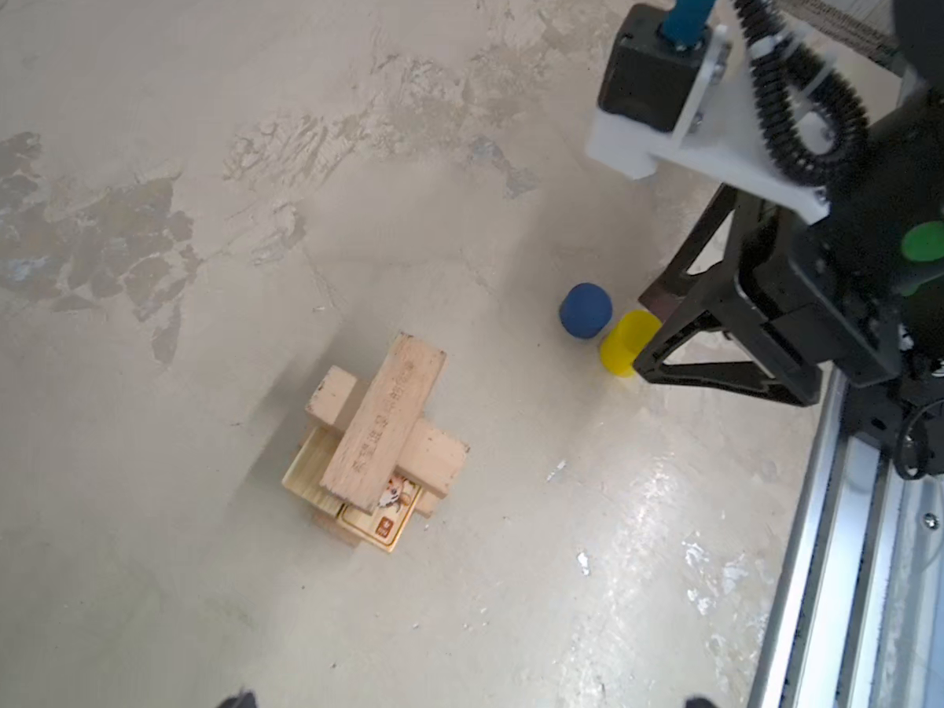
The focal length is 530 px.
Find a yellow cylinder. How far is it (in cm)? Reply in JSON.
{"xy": [622, 339], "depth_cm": 31.3}
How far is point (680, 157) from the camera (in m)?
0.197
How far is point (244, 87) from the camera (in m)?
0.364
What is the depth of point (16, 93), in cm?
33.5
